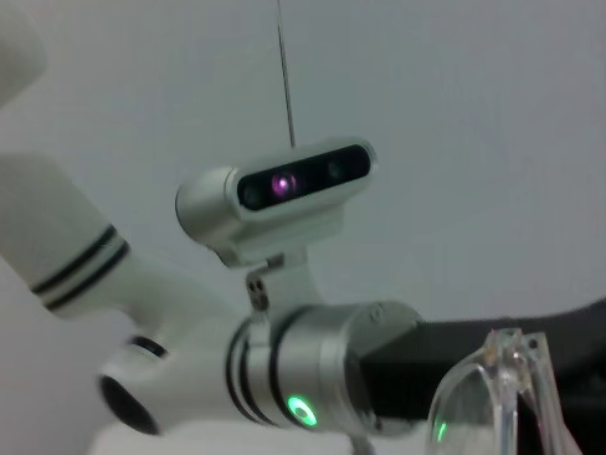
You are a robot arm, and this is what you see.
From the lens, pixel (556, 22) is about 76 cm away.
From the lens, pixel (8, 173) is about 41 cm away.
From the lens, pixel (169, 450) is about 69 cm away.
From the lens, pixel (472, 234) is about 78 cm away.
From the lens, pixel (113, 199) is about 74 cm away.
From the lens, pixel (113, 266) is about 42 cm away.
